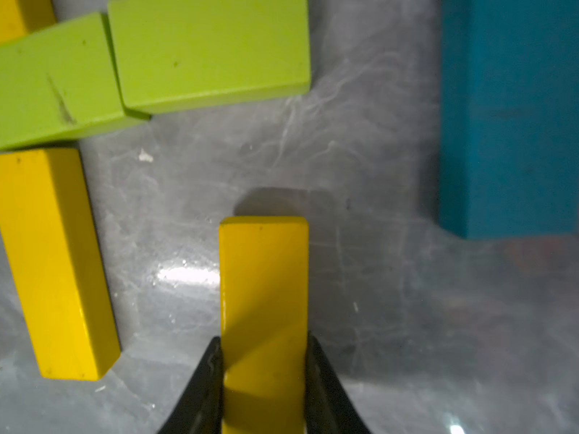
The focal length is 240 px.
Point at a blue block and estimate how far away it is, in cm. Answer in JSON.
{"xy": [517, 47], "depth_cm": 6.1}
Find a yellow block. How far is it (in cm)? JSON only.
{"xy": [263, 245], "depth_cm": 7.7}
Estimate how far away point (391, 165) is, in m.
0.083
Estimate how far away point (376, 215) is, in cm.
8.7
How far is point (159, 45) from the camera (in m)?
0.074
